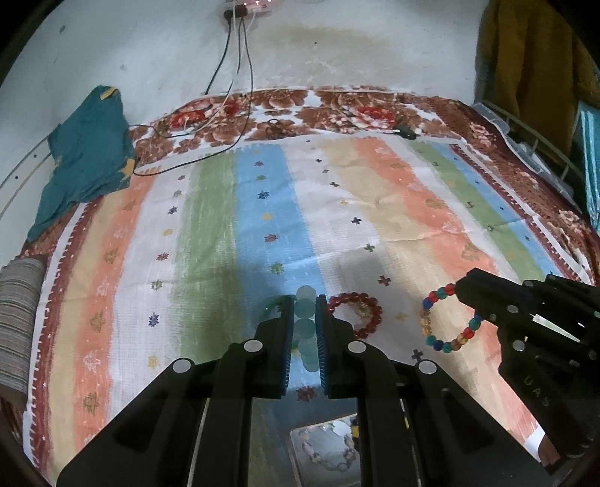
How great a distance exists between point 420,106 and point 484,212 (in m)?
0.59

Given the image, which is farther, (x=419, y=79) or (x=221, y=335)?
(x=419, y=79)

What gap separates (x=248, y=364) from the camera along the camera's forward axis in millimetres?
68

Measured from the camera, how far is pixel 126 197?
44.2 cm

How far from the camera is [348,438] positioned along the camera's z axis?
0.583ft

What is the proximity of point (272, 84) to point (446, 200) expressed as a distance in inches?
28.88

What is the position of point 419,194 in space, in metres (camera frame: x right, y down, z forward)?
(0.248, -0.112, 0.441)

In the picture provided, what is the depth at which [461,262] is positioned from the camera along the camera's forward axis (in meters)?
0.33

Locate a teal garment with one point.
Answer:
[86,157]

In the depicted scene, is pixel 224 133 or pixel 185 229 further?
pixel 224 133

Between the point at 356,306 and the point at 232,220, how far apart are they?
9.89 inches

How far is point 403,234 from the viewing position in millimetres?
366

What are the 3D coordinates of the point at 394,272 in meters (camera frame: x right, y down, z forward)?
(0.132, 0.036, 0.318)

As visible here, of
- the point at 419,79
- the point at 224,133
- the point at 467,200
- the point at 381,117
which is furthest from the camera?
the point at 419,79

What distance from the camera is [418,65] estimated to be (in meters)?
0.69

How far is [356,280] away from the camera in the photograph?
1.022 ft

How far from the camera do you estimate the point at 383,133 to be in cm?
64.6

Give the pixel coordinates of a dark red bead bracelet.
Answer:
(356, 315)

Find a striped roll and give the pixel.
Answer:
(17, 318)

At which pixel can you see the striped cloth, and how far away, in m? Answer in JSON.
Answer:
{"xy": [375, 210], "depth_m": 0.405}

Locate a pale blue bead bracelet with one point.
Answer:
(306, 318)

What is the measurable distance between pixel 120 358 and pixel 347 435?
30.5cm
